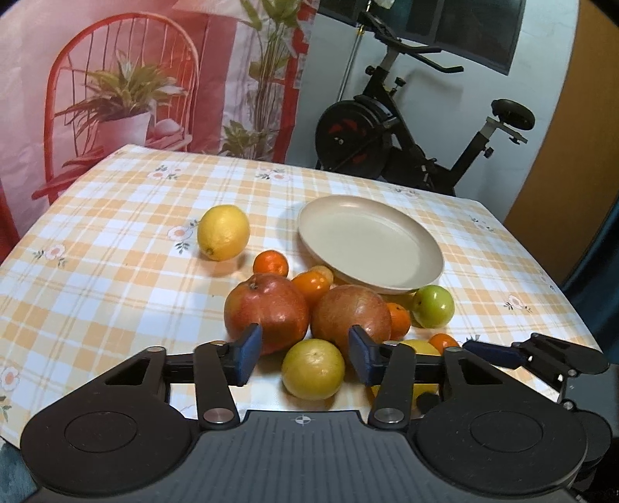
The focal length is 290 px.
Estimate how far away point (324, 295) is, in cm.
23.1
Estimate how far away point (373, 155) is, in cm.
136.4
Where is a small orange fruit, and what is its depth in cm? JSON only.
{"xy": [269, 260], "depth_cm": 27.7}
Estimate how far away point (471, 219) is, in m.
0.54
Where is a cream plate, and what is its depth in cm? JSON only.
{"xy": [372, 245], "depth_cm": 37.8}
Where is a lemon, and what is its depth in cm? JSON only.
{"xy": [224, 226], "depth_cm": 27.8}
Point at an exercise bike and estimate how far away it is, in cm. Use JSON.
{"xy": [355, 131], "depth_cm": 136.3}
